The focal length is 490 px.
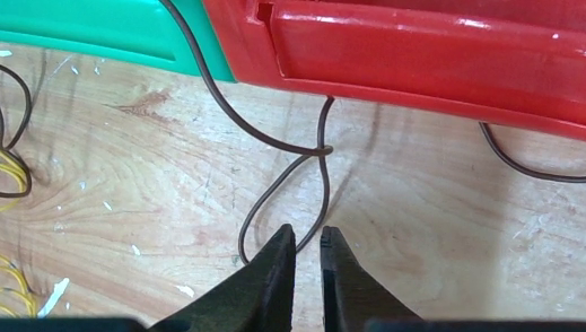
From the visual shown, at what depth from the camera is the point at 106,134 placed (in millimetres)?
194

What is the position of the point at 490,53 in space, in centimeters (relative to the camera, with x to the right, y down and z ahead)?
(4.2, -2.4, 9.9)

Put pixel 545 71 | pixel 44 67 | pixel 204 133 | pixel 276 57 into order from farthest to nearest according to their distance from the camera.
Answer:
pixel 44 67 → pixel 204 133 → pixel 276 57 → pixel 545 71

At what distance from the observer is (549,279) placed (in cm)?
13.7

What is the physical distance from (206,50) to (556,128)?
0.293 feet

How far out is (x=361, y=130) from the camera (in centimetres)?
15.5

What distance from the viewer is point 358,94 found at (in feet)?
0.403

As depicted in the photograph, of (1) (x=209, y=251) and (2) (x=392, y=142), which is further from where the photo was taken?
(1) (x=209, y=251)

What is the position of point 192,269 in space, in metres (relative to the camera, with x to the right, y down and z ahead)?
(-0.037, 0.039, 0.185)

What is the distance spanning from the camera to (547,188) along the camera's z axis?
13.5cm

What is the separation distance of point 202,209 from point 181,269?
0.084 ft

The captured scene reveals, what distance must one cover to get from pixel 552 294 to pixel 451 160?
0.049 metres

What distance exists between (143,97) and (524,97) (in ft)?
0.442

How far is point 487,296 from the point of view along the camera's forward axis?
144 mm

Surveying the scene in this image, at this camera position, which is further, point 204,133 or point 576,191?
point 204,133

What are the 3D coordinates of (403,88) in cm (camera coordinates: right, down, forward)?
(2.7, -1.8, 11.5)

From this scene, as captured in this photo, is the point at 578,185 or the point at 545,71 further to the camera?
the point at 578,185

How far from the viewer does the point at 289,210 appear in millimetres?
167

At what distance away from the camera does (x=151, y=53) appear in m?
0.141

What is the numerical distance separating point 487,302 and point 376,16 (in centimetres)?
9.4

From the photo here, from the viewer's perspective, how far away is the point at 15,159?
21.1 cm

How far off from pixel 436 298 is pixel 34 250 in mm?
169

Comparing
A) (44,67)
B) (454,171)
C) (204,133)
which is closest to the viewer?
(454,171)
